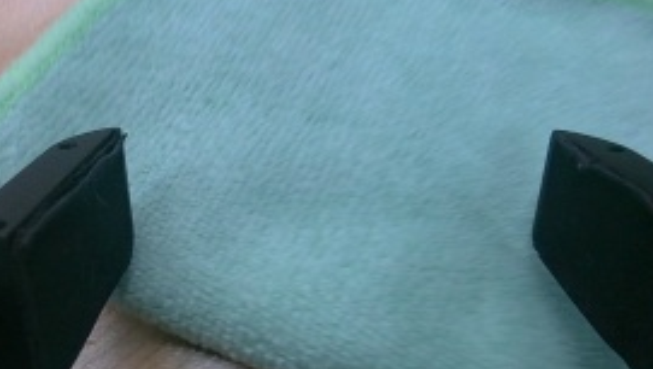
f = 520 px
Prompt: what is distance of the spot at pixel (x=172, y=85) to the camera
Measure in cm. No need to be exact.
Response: 11 cm

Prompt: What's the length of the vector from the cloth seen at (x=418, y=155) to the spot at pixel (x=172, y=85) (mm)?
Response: 55 mm

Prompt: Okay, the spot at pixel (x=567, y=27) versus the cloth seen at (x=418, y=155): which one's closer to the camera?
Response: the cloth seen at (x=418, y=155)

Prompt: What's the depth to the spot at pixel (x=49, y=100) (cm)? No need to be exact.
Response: 11 cm

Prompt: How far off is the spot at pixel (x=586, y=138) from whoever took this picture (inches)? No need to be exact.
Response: 4 in

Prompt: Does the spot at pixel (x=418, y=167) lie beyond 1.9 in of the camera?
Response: yep

